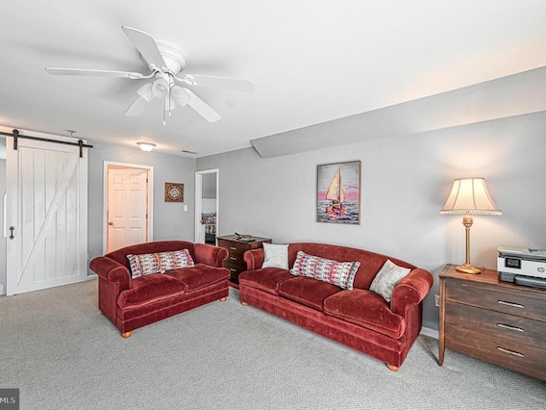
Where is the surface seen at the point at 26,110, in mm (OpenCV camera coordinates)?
(-2823, -1082, 2749)

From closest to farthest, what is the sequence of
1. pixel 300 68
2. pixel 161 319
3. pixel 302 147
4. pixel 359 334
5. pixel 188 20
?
pixel 188 20 → pixel 300 68 → pixel 359 334 → pixel 161 319 → pixel 302 147

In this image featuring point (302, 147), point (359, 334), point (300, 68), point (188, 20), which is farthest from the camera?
point (302, 147)

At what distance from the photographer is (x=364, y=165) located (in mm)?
3312

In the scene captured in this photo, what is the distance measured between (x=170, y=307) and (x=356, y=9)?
3.16m

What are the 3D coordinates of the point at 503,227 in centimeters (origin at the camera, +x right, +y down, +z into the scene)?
(214, 21, 249)

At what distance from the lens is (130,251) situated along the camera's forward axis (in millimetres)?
3271

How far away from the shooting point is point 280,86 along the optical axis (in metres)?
2.24

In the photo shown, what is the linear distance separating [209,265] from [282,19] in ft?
10.2

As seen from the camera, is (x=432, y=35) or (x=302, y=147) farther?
(x=302, y=147)

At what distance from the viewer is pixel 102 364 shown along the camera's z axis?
81.4 inches

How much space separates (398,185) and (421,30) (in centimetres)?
183

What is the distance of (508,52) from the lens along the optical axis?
1.78m

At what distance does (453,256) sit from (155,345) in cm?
311

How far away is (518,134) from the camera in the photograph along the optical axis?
243 centimetres

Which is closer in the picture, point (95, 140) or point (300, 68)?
point (300, 68)

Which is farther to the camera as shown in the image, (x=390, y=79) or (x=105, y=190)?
(x=105, y=190)

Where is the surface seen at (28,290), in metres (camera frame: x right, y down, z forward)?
(-3.67, 1.27, 3.61)

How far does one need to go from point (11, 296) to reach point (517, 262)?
581 centimetres

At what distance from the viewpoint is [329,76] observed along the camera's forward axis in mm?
2075

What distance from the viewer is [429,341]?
2.65m

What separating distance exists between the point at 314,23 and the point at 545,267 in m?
2.34

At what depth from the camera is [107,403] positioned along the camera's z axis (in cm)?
166
